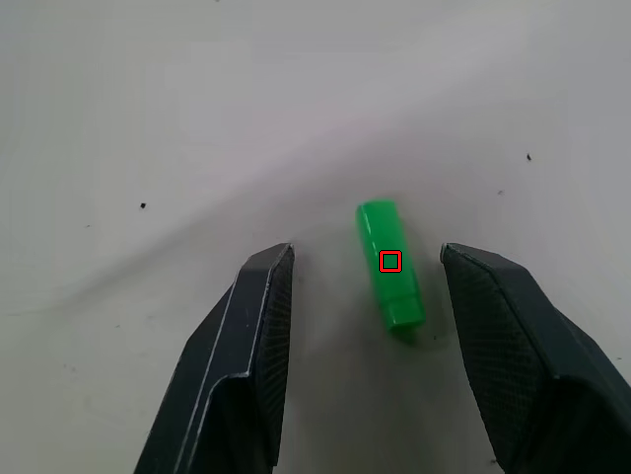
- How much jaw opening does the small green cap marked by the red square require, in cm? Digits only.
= 1.0
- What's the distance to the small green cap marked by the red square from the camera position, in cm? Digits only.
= 9.7
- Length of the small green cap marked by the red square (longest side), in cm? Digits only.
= 3.4
